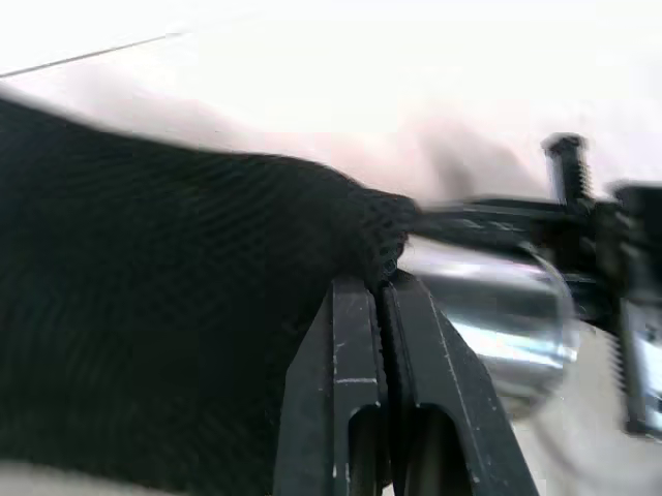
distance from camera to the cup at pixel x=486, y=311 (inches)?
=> Its depth is about 4.3 in.
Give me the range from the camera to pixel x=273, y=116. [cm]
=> It's 16.8 cm away.
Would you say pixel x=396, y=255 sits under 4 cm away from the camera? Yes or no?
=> no
